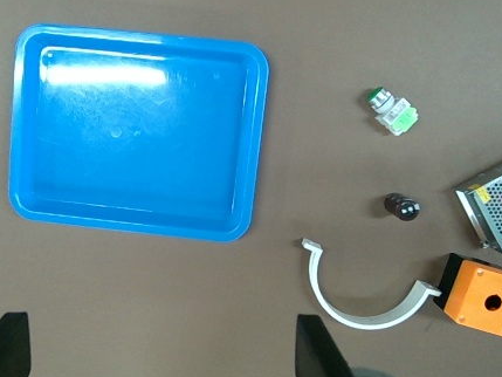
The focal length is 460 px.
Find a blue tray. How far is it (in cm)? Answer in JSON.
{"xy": [136, 129], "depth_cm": 62.7}
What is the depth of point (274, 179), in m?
0.63
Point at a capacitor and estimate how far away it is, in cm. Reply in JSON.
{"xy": [399, 205], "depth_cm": 57.6}
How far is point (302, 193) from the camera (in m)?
0.63
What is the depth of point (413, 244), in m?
0.63
